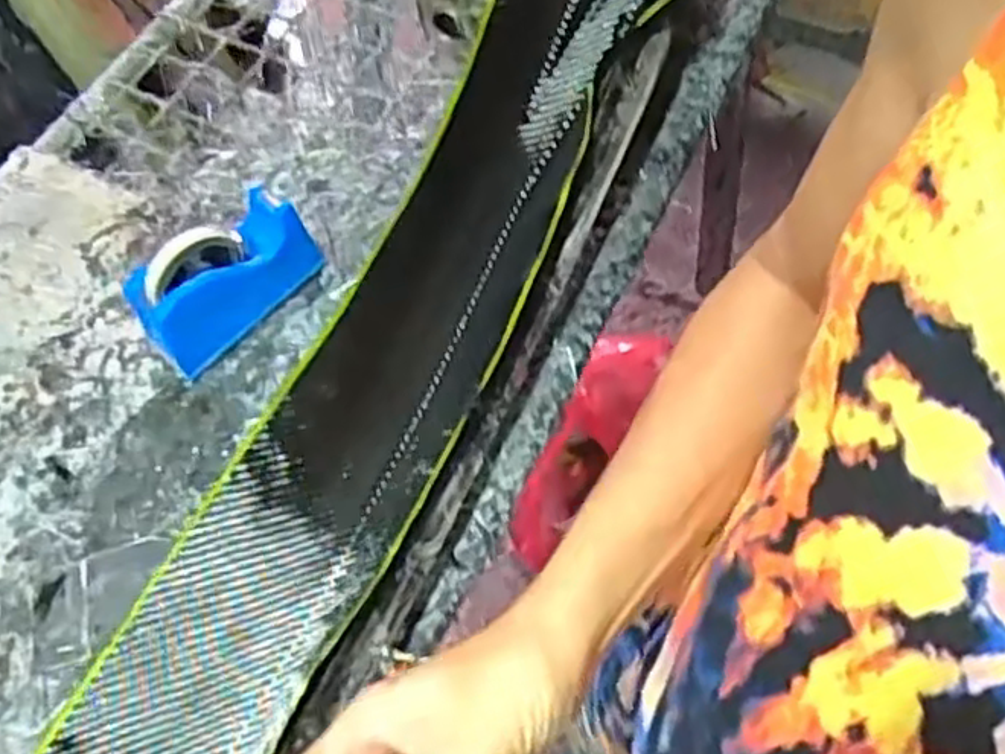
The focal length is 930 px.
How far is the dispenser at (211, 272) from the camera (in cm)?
80.2
